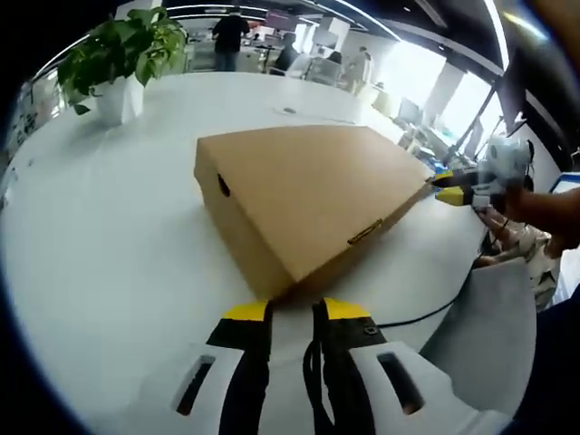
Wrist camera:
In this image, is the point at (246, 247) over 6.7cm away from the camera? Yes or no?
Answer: yes
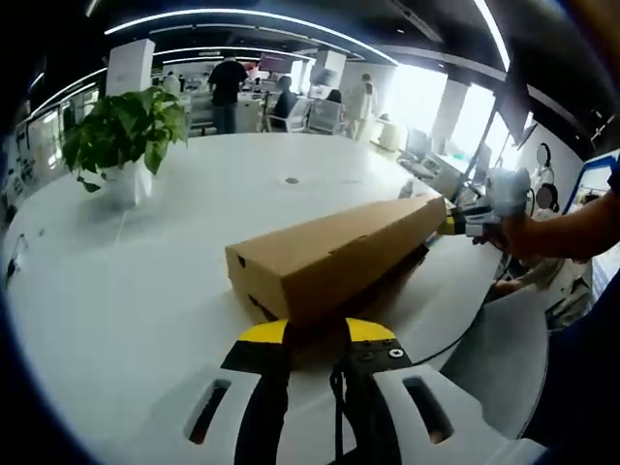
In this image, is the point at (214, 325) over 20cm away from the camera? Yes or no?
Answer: yes
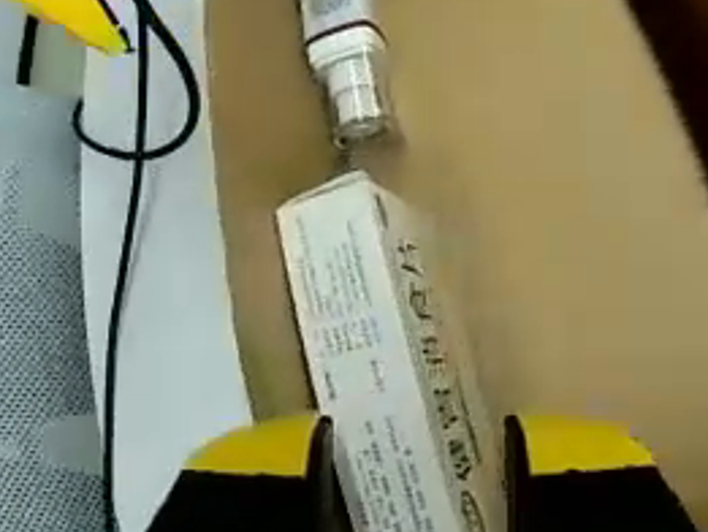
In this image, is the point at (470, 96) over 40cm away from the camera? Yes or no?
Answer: no
